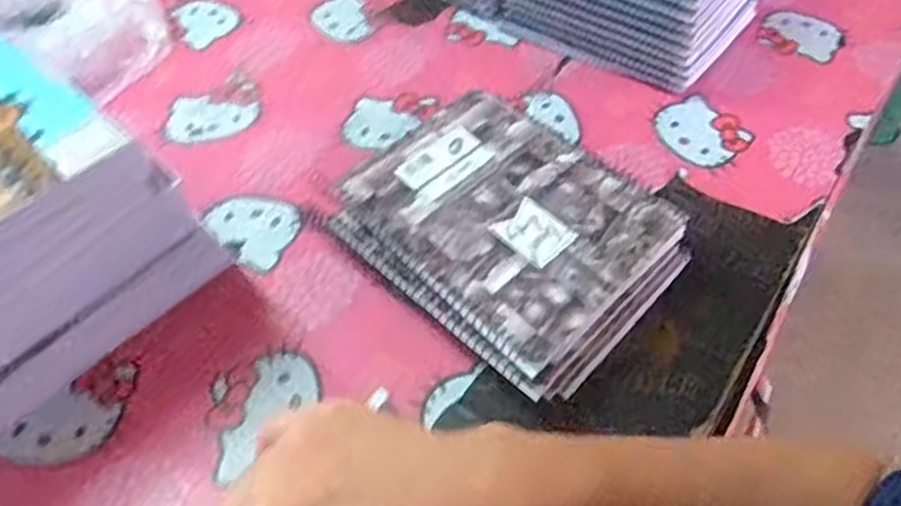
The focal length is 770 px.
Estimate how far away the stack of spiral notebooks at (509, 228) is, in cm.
54.7
